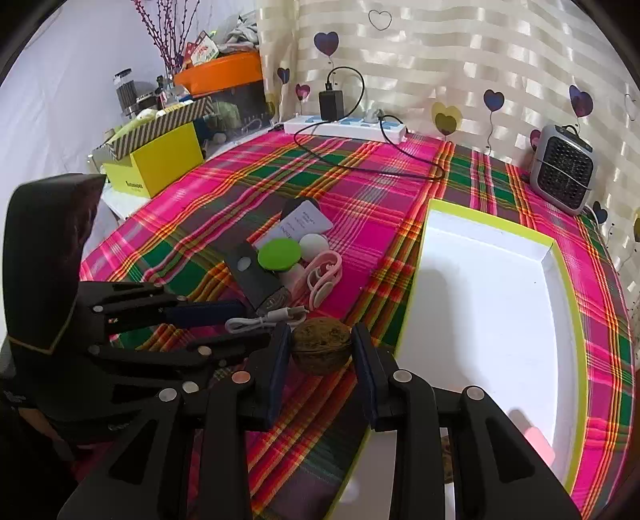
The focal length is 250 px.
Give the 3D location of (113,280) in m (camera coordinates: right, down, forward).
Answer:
(-0.250, 0.015, 0.224)

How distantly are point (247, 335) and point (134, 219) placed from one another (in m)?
0.335

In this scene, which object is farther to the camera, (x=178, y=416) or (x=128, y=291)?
(x=128, y=291)

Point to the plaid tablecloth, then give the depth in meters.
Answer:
(248, 188), 0.316 meters

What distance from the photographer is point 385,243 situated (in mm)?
221

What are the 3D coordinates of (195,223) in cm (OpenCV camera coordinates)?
(-15.2, -5.5, 27.4)

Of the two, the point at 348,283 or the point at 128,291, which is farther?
the point at 348,283

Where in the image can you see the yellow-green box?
(568,360)

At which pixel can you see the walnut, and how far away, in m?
(321, 345), 0.107 m

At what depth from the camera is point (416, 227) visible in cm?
23.3

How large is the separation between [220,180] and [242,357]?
12.20 inches

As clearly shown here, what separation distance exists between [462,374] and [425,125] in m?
0.484

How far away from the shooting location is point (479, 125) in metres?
0.346

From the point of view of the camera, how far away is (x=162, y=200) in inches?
13.35

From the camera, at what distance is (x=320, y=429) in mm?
123

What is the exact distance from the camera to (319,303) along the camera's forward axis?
0.178 m

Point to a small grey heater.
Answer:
(564, 168)

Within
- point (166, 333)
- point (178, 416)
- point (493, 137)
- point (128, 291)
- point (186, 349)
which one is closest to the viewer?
point (178, 416)

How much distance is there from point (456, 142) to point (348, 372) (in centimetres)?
49.4

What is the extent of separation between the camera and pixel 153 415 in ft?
0.168

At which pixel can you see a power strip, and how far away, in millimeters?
(344, 126), 420 millimeters

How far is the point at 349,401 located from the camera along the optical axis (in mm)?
133
